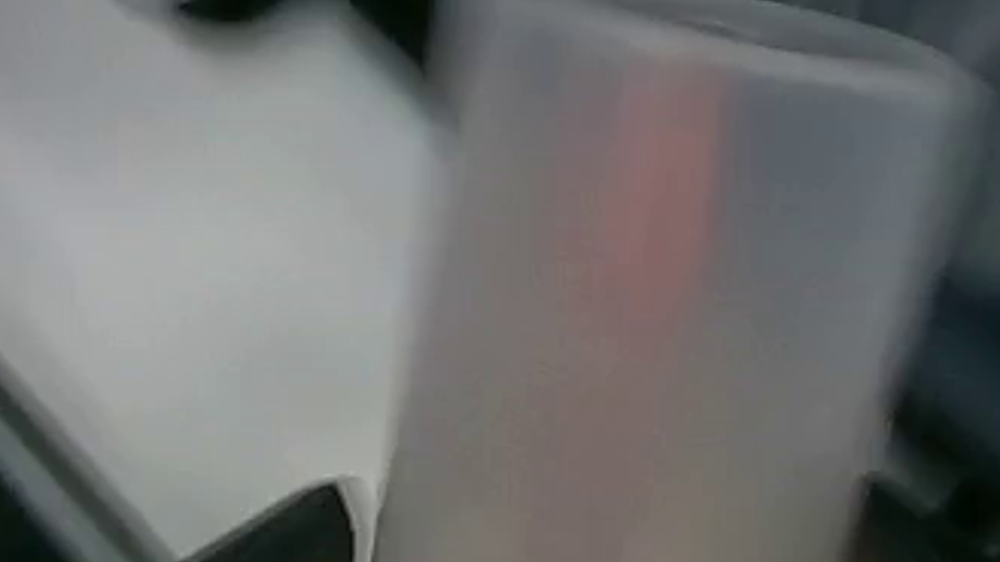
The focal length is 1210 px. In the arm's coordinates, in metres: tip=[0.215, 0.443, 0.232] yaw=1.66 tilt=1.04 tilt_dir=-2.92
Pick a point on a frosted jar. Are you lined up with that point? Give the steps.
Frosted jar: pixel (630, 366)
Where the gripper would land if lowered straight down: (593, 501)
Gap right in the image ≈ 0.015 m
Gap up in the image ≈ 0.011 m
Image right, in the arm's axes = (cos(yaw), sin(yaw)) = (cos(1.66), sin(1.66)) = (-0.089, 0.996)
Image up, in the arm's axes = (-sin(yaw), cos(yaw)) = (-0.996, -0.089)
Move = gap right · image right + gap up · image up = 0.015 · (-0.089, 0.996) + 0.011 · (-0.996, -0.089) = (-0.012, 0.014) m
New position = tip + move = (0.215, 0.443) + (-0.012, 0.014) = (0.203, 0.457) m
Length of the move = √((-0.012)² + 0.014²) = 0.018 m
Lined up (within 0.02 m)? 0.018 < 0.02, so yes
